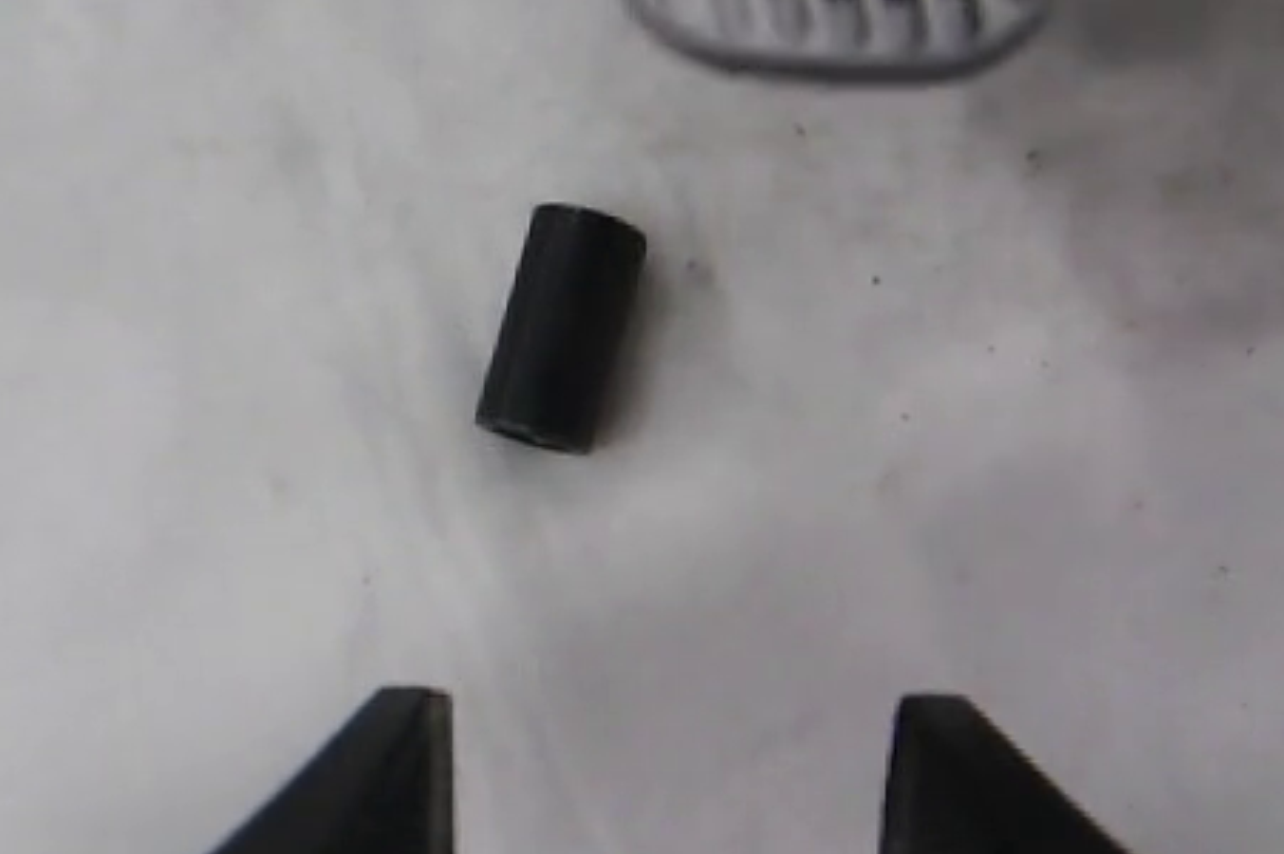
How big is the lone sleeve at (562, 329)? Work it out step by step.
True size ≈ 3.5 cm
Opposite edges: (533, 446), (592, 212)
Apparent size = √((592 − 533)² + (446 − 212)²) = 241 px
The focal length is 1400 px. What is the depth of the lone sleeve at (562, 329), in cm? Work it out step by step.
Depth = focal length × true size / apparent size = 1400 × 3.5 / 241 = 20.3 cm
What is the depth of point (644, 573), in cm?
20.8
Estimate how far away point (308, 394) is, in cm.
21.0
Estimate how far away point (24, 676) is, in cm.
20.4
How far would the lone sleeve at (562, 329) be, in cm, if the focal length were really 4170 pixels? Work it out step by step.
Depth = focal length × true size / apparent size = 4170 × 3.5 / 241 = 60.6 cm
